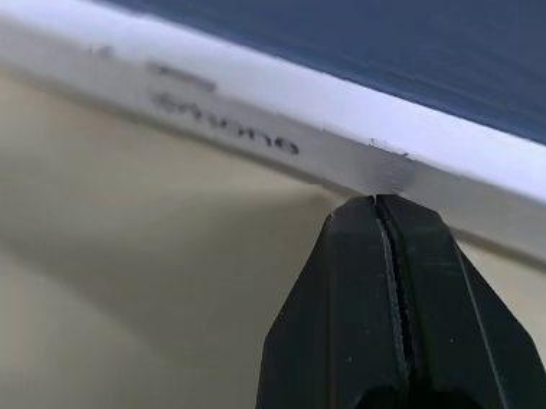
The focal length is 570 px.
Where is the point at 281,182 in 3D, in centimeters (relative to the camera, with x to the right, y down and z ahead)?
(0.2, -0.5, 11.5)

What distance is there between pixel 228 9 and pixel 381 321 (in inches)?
2.09

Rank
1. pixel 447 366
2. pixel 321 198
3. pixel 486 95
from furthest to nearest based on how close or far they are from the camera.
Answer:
1. pixel 321 198
2. pixel 486 95
3. pixel 447 366

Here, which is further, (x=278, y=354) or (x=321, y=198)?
(x=321, y=198)

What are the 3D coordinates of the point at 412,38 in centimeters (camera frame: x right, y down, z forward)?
(2.2, -2.6, 8.5)

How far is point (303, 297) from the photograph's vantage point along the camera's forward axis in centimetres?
7.1

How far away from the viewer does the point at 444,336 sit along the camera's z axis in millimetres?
61

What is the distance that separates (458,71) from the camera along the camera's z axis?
8.2 centimetres

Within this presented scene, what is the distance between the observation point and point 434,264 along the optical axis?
0.070 meters

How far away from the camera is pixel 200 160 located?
11.6 centimetres

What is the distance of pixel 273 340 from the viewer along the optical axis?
0.067m

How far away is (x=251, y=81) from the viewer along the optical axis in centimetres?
8.3

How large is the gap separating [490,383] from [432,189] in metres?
0.035

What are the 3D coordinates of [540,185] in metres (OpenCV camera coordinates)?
(0.037, -0.003, 0.076)

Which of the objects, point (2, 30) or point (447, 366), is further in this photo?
point (2, 30)

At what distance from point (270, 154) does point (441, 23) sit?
3.6cm

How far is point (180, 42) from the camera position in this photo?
0.085m

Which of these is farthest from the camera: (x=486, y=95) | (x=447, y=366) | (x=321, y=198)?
(x=321, y=198)

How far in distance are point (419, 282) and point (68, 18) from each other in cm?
6.5

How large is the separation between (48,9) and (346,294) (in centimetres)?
6.3

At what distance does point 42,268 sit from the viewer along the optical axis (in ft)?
0.371

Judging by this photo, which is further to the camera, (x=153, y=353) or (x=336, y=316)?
(x=153, y=353)
